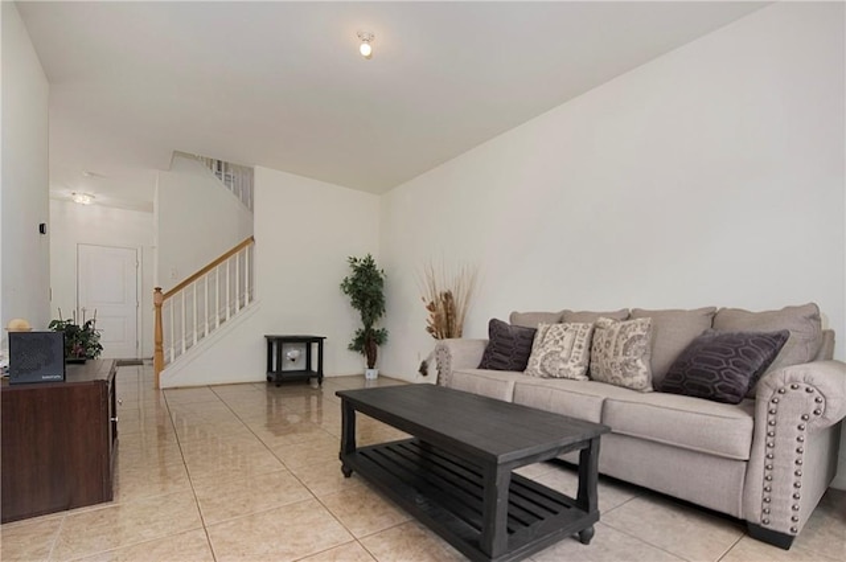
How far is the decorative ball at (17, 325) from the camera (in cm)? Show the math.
Edges: (6, 327), (31, 328)
Actual span ≈ 11.9 cm
Span in the image = √((31 − 6)² + (328 − 327)²) = 25 px
Focal length ≈ 400 px
Distance from the camera = focal length × actual span / span in the image = 400 × 11.9 / 25 = 190.4 cm
